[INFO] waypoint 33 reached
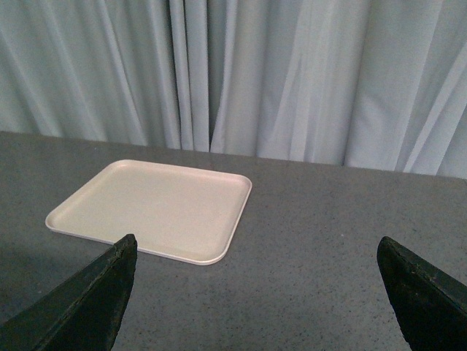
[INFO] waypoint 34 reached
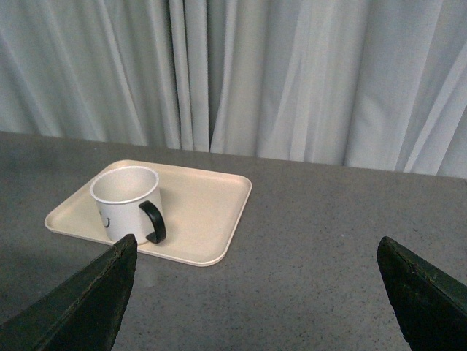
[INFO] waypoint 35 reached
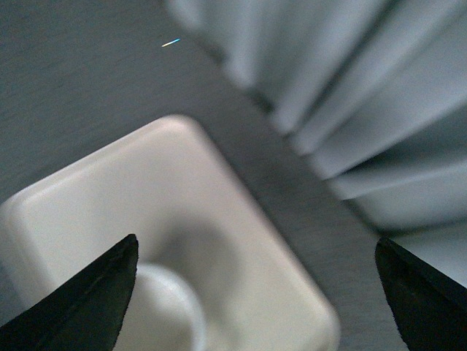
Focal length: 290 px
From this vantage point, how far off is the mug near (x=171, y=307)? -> 0.268 metres
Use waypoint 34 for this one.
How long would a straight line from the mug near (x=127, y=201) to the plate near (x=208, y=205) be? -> 0.163 metres
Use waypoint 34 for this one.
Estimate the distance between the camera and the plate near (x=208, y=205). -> 0.510 metres
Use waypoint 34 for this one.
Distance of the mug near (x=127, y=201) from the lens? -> 0.377 metres
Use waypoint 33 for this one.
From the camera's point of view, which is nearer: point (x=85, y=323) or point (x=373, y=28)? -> point (x=85, y=323)
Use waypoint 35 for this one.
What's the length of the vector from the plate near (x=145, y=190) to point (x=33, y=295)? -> 0.133 metres
